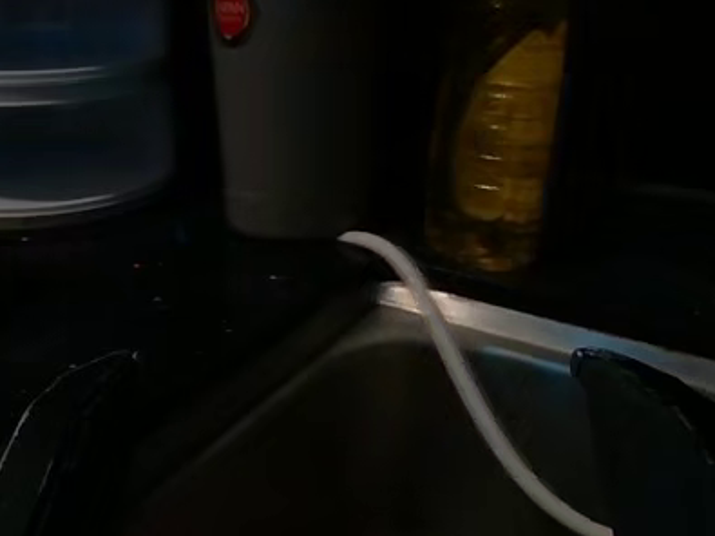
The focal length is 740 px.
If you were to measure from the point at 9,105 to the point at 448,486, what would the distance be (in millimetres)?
404

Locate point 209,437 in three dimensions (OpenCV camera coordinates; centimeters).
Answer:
(-7.3, 8.3, 35.7)

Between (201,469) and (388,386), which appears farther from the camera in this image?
(388,386)

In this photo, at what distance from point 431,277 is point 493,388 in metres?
0.085

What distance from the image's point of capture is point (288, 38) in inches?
18.32

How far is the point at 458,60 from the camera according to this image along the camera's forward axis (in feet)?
1.578

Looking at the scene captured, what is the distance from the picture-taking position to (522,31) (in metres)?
0.451

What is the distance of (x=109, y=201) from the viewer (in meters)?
0.545

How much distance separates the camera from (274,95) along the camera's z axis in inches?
19.07

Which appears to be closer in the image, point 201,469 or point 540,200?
point 201,469

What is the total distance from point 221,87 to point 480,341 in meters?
0.246

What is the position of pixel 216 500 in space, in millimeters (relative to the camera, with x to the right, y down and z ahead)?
(-70, 114, 356)

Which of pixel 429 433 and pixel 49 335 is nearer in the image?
pixel 49 335

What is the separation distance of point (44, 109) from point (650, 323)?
0.443 metres

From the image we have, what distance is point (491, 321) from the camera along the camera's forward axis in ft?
1.574

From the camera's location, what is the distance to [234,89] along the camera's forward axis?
0.493m

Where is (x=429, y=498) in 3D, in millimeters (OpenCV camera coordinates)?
(47, 151, 486)

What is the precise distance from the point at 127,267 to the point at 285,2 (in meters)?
0.200

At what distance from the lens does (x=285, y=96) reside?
48.3cm

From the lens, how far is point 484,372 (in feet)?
1.537

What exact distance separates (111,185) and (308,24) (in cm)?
20.6
